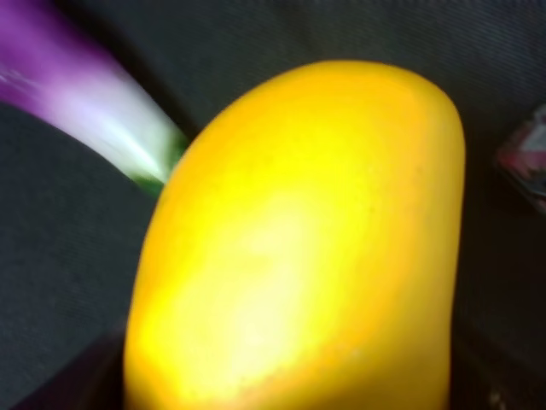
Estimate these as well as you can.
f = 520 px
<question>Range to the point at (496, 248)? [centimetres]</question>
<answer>about 26.0 centimetres</answer>
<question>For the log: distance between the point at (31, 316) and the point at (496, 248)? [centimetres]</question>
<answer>about 21.9 centimetres</answer>
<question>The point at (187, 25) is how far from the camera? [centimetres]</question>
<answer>about 23.5 centimetres</answer>
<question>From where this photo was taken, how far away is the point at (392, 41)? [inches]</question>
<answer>about 9.8 inches</answer>
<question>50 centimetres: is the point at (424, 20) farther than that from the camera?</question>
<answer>no</answer>
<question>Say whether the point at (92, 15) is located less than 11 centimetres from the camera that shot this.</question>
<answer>no</answer>
